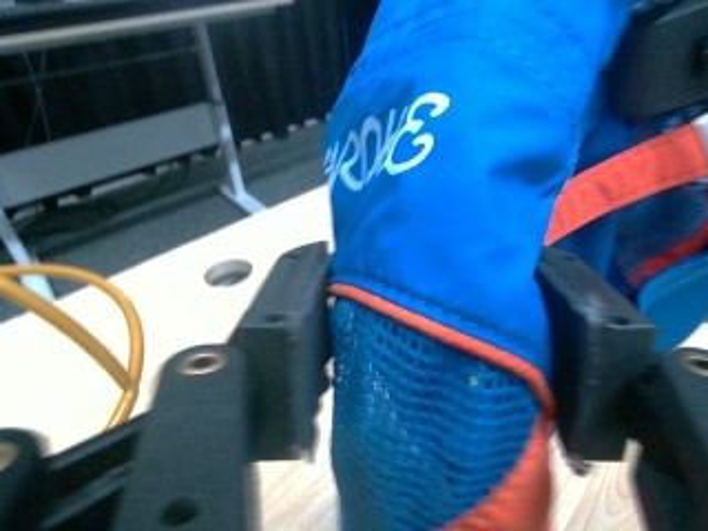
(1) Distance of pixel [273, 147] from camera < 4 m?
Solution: Yep.
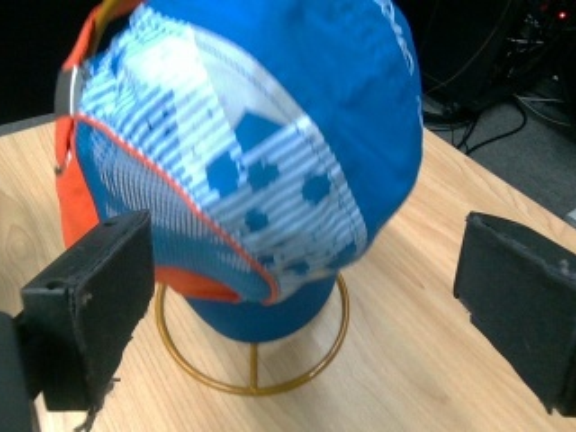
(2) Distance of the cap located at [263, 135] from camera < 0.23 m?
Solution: Yep.
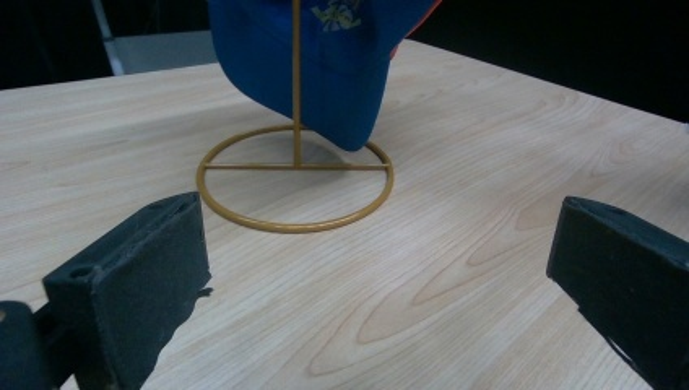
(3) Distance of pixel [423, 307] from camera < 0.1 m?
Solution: Nope.
